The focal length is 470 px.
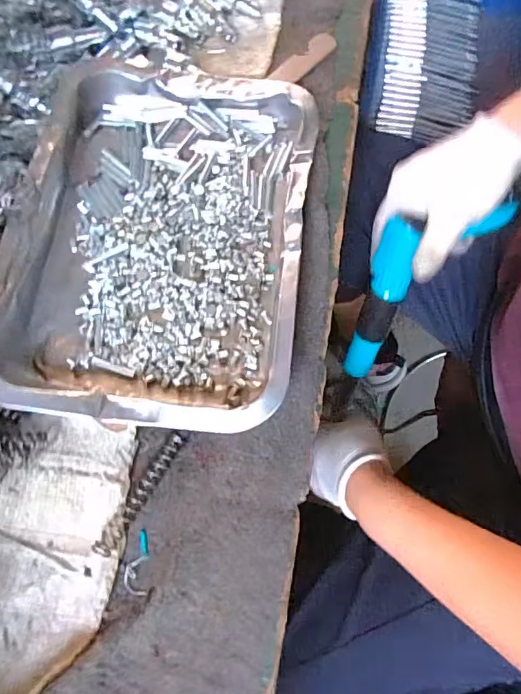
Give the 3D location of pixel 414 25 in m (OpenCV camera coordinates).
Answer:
(0.226, -0.470, 0.660)

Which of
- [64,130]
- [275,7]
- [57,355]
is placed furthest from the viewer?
[275,7]

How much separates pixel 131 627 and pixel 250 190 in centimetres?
28.1

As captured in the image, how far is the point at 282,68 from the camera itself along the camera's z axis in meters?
0.370

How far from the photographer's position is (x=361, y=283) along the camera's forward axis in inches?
22.09

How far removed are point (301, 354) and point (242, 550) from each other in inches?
4.80

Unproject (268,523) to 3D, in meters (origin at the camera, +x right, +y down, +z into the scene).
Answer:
(0.006, 0.103, 0.279)

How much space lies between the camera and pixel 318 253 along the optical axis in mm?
318

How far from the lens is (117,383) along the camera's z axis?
0.302 meters

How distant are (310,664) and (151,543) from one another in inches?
7.03

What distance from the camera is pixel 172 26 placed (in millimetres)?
384

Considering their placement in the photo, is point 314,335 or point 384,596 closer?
point 314,335

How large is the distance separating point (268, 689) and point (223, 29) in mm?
459

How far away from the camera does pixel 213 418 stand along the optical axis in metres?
0.273

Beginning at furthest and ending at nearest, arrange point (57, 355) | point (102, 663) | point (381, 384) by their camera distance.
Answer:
point (381, 384) > point (57, 355) > point (102, 663)

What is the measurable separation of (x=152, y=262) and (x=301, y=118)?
148 millimetres

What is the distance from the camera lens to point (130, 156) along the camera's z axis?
352mm

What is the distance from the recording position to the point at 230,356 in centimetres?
30.5

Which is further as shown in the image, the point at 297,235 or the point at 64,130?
the point at 64,130

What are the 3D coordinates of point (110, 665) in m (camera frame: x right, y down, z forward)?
(-0.080, 0.172, 0.267)

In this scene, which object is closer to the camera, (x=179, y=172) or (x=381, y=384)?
(x=179, y=172)

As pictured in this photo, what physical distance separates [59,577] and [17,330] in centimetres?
14.8

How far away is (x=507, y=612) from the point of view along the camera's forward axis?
0.915 ft
